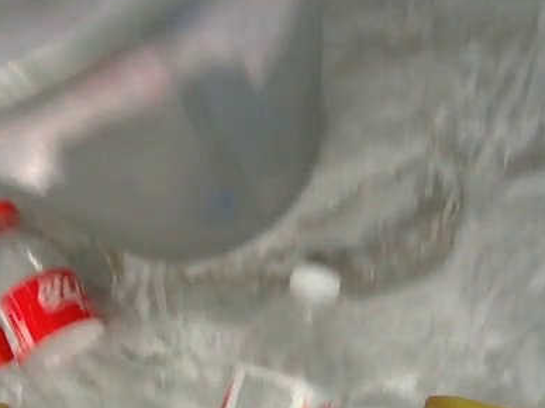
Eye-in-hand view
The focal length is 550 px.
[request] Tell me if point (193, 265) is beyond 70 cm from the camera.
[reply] no
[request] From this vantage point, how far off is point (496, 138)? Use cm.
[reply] about 40.5 cm
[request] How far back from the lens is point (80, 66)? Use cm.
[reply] about 13.5 cm
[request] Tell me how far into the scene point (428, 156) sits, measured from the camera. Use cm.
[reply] about 40.7 cm
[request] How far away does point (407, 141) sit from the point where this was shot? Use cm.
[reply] about 41.3 cm
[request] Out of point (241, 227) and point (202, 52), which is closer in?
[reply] point (202, 52)
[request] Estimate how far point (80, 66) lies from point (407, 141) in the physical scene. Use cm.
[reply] about 31.4 cm
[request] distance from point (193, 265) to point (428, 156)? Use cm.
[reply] about 18.7 cm
